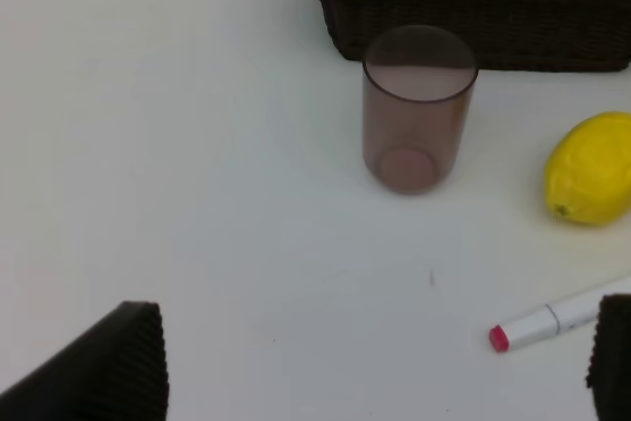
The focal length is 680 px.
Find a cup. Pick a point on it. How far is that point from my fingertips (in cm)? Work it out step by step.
Where the fingertips would meet: pixel (378, 320), depth ≈ 12.4 cm
Cup: pixel (419, 108), depth ≈ 38.0 cm
Forward = object depth − fingertip depth = 38.0 − 12.4 = 25.6 cm
Right of the fingertips ≈ 3.0 cm
Down from the fingertips ≈ -5.5 cm
Straight-line distance = √(forward² + right² + down²) = √(25.6² + 3.0² + (-5.5)²) = 26.4 cm
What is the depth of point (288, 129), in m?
0.49
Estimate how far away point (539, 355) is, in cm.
38.6
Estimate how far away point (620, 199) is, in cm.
40.9
